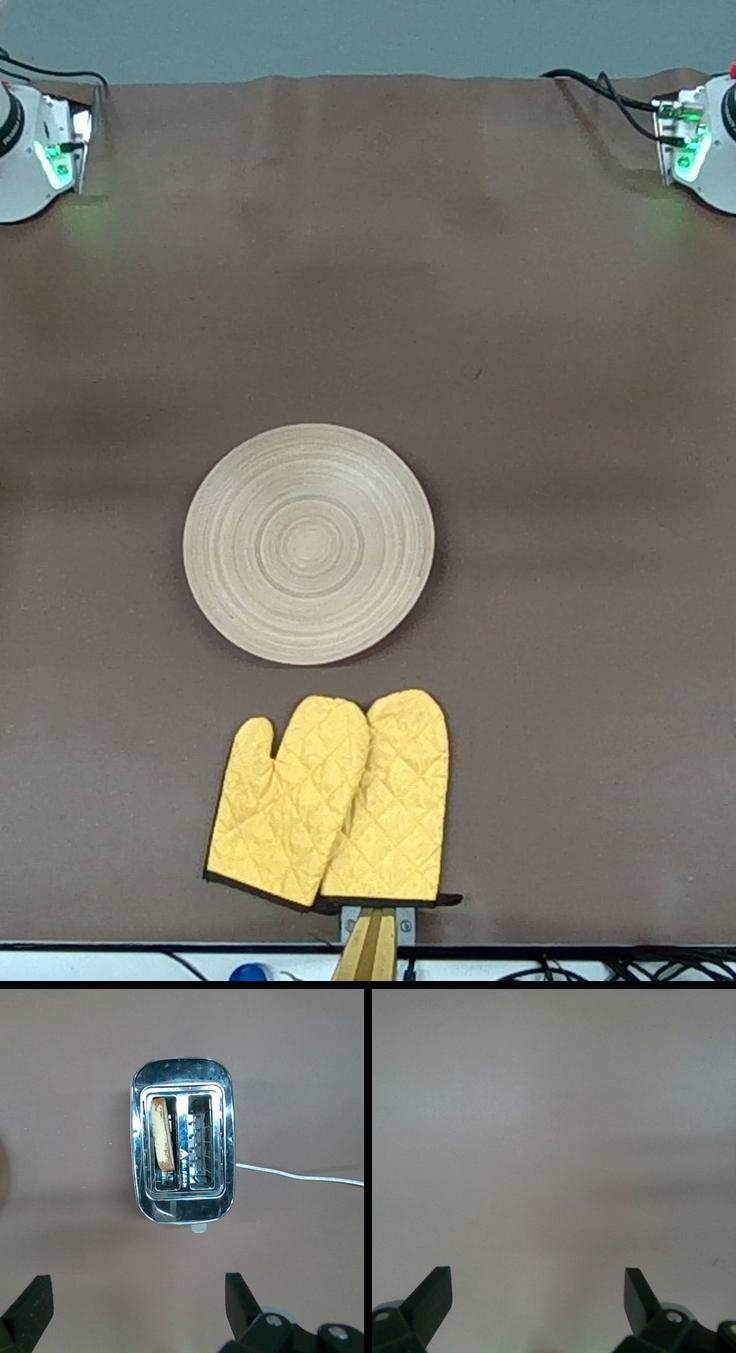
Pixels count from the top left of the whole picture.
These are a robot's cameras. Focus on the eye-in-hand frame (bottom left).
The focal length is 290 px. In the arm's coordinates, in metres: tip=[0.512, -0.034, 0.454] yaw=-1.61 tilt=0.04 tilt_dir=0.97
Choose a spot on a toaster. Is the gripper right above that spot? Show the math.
Toaster: pixel (179, 1208)
Going straight down, the gripper lands at: (156, 1194)
Gap right in the image: about 0.034 m
Gap up in the image: about -0.023 m
Image right, in the arm's axes = (cos(yaw), sin(yaw)) = (cos(-1.61), sin(-1.61)) = (-0.039, -0.999)
Image up, in the arm's axes = (-sin(yaw), cos(yaw)) = (0.999, -0.039)
Move = gap right * image right + gap up * image up = 0.034 * (-0.039, -0.999) + (-0.023) * (0.999, -0.039) = (-0.024, -0.033) m
Target = tip + move = (0.512, -0.034) + (-0.024, -0.033) = (0.488, -0.067) m
Distance to move = sqrt((-0.024)^2 + (-0.033)^2) = 0.041 m
Lined up (within 0.02 m)? 0.041 >= 0.02, so no
